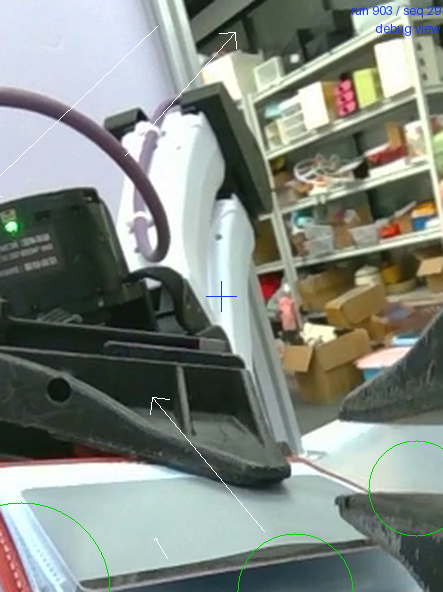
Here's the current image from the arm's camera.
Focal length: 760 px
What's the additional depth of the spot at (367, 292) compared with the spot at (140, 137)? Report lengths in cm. 396
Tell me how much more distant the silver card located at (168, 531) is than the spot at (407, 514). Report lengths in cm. 8
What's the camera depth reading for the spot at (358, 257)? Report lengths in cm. 491
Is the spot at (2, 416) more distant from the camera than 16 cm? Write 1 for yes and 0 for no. 1
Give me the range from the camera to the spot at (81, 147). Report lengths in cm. 81
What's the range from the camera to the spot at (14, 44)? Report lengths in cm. 78
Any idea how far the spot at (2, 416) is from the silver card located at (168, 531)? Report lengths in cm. 8
